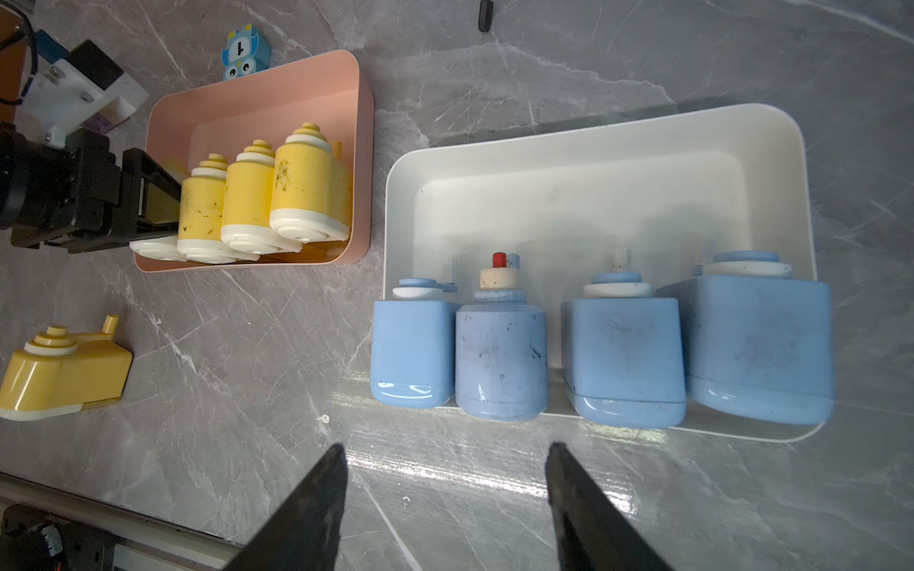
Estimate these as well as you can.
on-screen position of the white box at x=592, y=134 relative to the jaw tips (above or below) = above
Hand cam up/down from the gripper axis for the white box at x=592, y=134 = up
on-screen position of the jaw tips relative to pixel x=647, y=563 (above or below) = above
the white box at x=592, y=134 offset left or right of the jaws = right: 10.1 cm
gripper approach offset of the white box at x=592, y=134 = 18.3 cm
